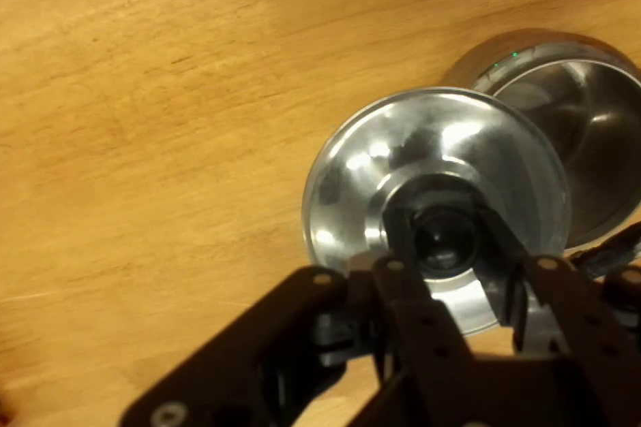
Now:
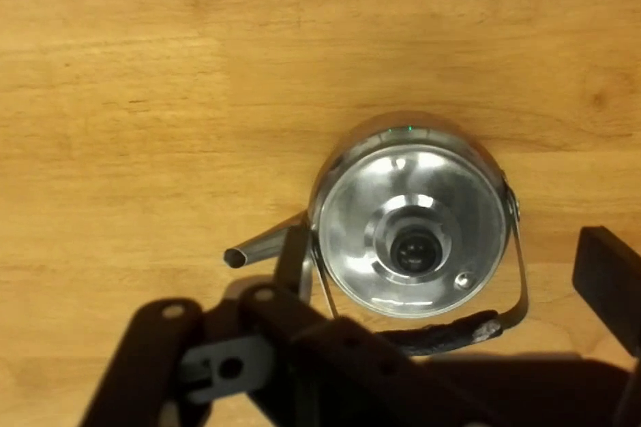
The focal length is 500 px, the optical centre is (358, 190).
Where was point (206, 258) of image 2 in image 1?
[296, 211]
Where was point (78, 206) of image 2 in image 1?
[148, 191]
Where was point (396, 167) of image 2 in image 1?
moved
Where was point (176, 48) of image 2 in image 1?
out of view
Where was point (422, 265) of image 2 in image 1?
moved
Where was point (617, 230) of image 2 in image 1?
out of view
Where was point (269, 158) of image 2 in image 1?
[337, 85]
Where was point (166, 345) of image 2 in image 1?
on the gripper
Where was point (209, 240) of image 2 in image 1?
[294, 192]
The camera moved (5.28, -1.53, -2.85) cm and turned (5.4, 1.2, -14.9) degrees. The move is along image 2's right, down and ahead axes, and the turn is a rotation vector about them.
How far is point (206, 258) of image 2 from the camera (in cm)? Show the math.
In image 1: (296, 211)
Lens distortion: small
Corrected for the turn = (296, 211) rotated by (-5.4, -1.2, 14.9) degrees = (275, 240)
Shift in x = 275 - 206 = 69 px
Pixels from centre = 275 - 358 = -83 px
Depth = (focal length * move right - pixels from centre * move ahead) / shift = (500 * 5.28 - (-83) * (-2.85)) / 69 = (2640 - 236.55) / 69 = 2403.45 / 69 = 34.8 cm
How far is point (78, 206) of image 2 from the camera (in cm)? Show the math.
In image 1: (148, 191)
Lens distortion: small
Corrected for the turn = (148, 191) rotated by (-5.4, -1.2, 14.9) degrees = (137, 182)
Shift in x = 137 - 78 = 59 px
Pixels from centre = 137 - 358 = -221 px
Depth = (focal length * move right - pixels from centre * move ahead) / shift = (500 * 5.28 - (-221) * (-2.85)) / 59 = (2640 - 629.85) / 59 = 2010.15 / 59 = 34.1 cm
